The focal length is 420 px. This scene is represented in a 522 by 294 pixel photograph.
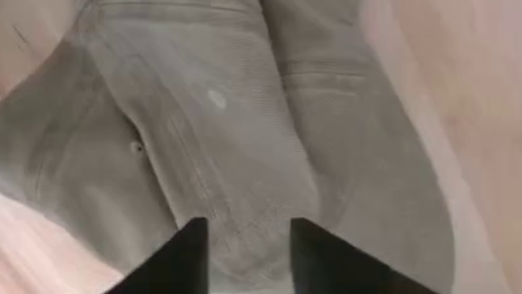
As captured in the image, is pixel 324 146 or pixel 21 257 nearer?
pixel 324 146

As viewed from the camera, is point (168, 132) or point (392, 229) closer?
point (168, 132)

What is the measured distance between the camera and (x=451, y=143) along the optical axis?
19.7cm

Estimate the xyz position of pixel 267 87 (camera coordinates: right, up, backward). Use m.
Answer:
(0.002, 0.024, -0.172)

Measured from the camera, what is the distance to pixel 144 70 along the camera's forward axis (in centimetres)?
17.4

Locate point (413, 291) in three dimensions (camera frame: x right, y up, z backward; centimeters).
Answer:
(2.4, -2.3, -6.8)

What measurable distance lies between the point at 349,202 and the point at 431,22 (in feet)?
0.268

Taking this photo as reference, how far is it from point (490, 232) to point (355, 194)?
0.233 feet

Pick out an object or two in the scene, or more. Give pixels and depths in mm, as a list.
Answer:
- tan hat (224, 123): 176 mm

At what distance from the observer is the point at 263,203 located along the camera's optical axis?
184mm

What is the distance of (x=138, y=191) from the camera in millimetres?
184

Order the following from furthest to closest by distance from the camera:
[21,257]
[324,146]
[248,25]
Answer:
[21,257]
[324,146]
[248,25]

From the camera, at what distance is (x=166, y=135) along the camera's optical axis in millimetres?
178

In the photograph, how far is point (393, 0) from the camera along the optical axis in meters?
0.180

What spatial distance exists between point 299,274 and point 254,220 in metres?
0.089

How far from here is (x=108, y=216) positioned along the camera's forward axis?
182 mm

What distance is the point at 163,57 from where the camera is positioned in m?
0.171

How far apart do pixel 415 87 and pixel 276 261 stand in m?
0.097
